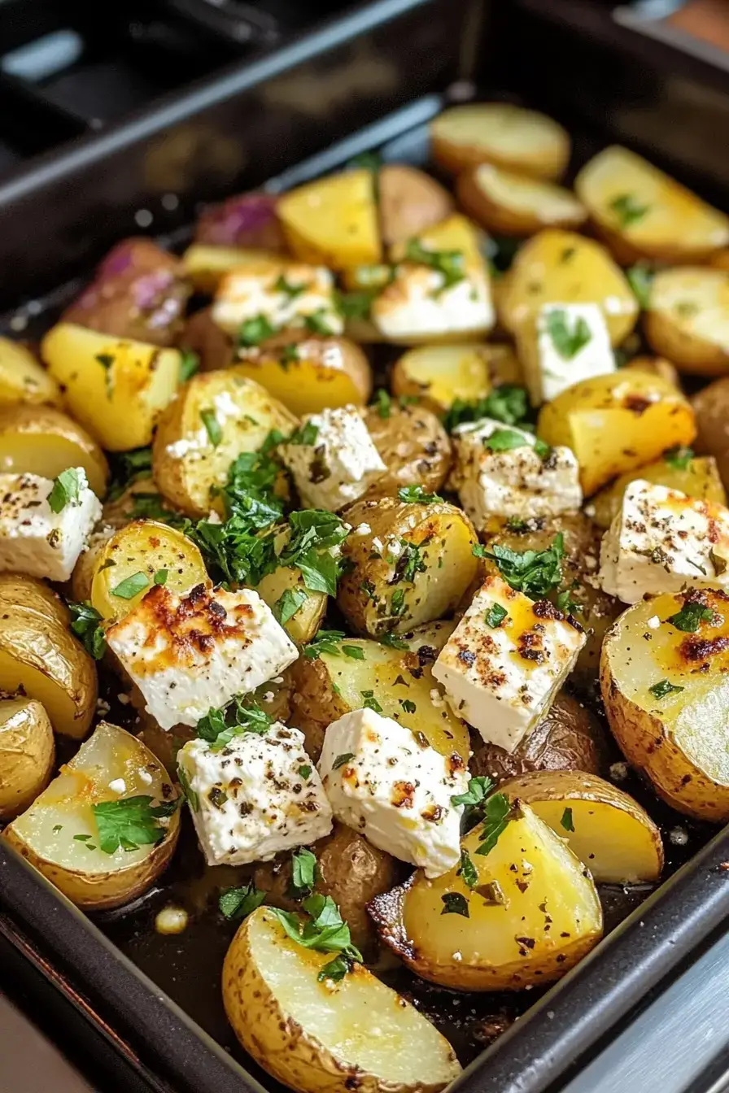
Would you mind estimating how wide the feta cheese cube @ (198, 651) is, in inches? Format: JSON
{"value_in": 1}
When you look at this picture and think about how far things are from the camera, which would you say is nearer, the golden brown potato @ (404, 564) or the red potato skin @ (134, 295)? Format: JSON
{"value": "golden brown potato"}
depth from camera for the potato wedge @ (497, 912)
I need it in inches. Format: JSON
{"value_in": 15}
